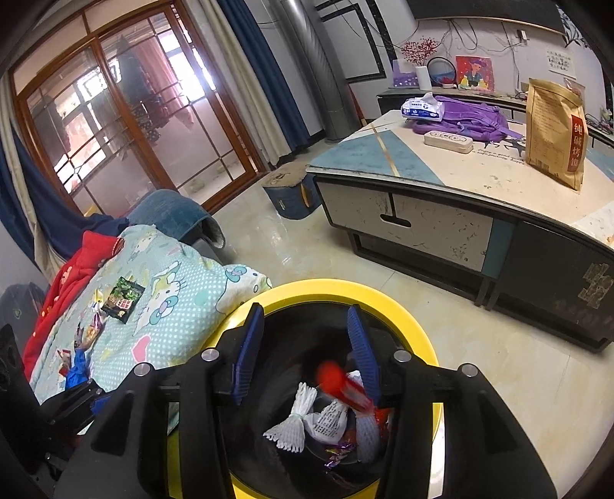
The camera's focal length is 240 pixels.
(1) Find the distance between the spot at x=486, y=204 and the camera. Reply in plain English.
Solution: It's roughly 38.5 cm from the lens.
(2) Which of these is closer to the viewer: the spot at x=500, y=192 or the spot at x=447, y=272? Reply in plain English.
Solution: It looks like the spot at x=500, y=192 is nearer.
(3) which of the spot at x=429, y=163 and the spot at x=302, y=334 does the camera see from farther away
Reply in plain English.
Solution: The spot at x=429, y=163 is further.
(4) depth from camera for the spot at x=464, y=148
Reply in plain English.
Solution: 50.0 cm from the camera.
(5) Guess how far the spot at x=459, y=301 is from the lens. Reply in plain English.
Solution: 65.9 cm, roughly.
